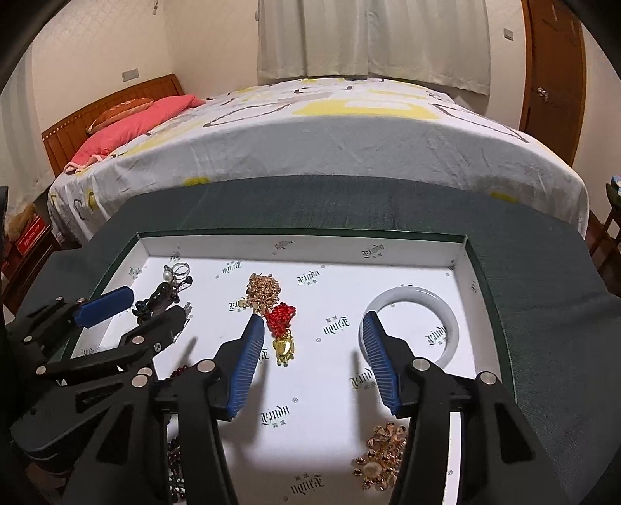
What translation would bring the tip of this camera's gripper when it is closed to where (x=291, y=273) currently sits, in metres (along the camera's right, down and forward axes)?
(-0.020, -0.026, 0.064)

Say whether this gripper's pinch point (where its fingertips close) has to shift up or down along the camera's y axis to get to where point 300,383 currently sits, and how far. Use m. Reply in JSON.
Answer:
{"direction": "down", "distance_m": 0.039}

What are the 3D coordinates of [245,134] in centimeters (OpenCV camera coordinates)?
(-11.7, -21.7, 35.7)

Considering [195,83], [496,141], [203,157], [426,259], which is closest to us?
[426,259]

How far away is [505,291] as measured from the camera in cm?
16.2

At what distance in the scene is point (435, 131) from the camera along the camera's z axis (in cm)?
28.1

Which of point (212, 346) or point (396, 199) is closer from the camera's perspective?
point (212, 346)

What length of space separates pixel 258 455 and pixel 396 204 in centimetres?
28.8

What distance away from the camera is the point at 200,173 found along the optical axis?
1.327 feet

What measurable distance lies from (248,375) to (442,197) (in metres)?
0.314

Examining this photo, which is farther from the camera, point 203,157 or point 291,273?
point 203,157

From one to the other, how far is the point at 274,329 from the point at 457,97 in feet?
6.077

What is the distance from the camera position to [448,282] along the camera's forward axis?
17.0 centimetres

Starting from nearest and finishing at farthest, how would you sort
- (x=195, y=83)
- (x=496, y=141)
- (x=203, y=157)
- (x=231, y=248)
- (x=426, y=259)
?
(x=426, y=259)
(x=231, y=248)
(x=496, y=141)
(x=203, y=157)
(x=195, y=83)

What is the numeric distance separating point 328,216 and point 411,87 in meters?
1.133

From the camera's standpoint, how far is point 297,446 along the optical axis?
0.104 m

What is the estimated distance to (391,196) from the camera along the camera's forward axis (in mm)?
293

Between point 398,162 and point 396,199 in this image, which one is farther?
point 398,162

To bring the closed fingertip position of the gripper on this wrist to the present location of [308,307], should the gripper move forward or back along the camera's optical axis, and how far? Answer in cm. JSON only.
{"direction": "forward", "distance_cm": 4.1}

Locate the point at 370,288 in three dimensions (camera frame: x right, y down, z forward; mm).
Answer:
(43, 21, 176)

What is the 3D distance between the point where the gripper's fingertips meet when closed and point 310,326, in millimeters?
31

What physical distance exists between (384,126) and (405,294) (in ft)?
0.861

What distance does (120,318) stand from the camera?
0.563 feet

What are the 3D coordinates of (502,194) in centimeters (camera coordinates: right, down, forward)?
(31.4, -10.9, 29.2)

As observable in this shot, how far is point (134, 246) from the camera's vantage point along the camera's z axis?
0.207 m

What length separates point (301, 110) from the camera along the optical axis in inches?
15.10

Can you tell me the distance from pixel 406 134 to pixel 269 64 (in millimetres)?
1598
